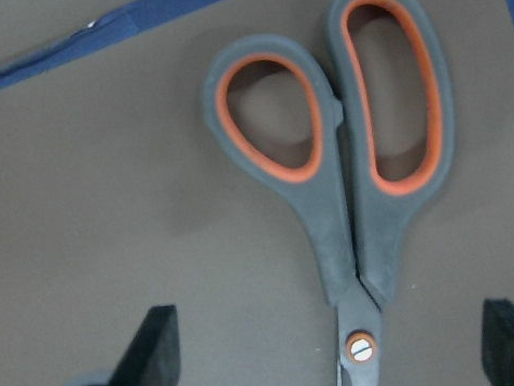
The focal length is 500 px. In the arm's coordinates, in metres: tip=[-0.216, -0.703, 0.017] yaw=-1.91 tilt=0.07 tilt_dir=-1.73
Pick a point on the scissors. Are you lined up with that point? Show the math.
Scissors: at (358, 253)
Going straight down, the gripper lands at: (324, 302)
Offset right in the picture ≈ 0.011 m
Offset up in the picture ≈ 0.017 m
Picture right, in the arm's axes = (cos(yaw), sin(yaw)) = (cos(-1.91), sin(-1.91)) = (-0.333, -0.943)
Picture up, in the arm's axes = (-sin(yaw), cos(yaw)) = (0.943, -0.333)
Move = offset right × picture right + offset up × picture up = 0.011 × (-0.333, -0.943) + 0.017 × (0.943, -0.333) = (0.012, -0.016) m
Goal = tip + move = (-0.216, -0.703) + (0.012, -0.016) = (-0.204, -0.719) m
Distance to move = √(0.012² + (-0.016)²) = 0.02000 m
Lined up (within 0.02 m)? 0.02000 ≥ 0.02, so no
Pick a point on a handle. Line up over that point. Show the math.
Handle: at (387, 205)
Going straight down, the gripper lands at: (324, 302)
Offset right in the picture ≈ 0.020 m
Offset up in the picture ≈ 0.034 m
Picture right, in the arm's axes = (cos(yaw), sin(yaw)) = (cos(-1.91), sin(-1.91)) = (-0.333, -0.943)
Picture up, in the arm's axes = (-sin(yaw), cos(yaw)) = (0.943, -0.333)
Move = offset right × picture right + offset up × picture up = 0.020 × (-0.333, -0.943) + 0.034 × (0.943, -0.333) = (0.025, -0.030) m
Goal = tip + move = (-0.216, -0.703) + (0.025, -0.030) = (-0.191, -0.733) m
Distance to move = √(0.025² + (-0.030)²) = 0.039 m
Lined up before moving (within 0.02 m)? 0.039 ≥ 0.02, so no
